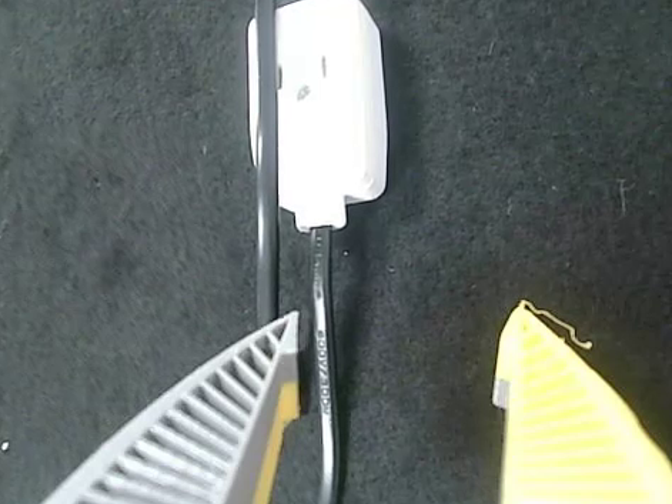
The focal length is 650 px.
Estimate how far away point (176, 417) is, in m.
0.095
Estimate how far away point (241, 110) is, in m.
0.183
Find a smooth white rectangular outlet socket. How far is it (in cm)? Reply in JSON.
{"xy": [328, 39], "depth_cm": 15.2}
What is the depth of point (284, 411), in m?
0.112
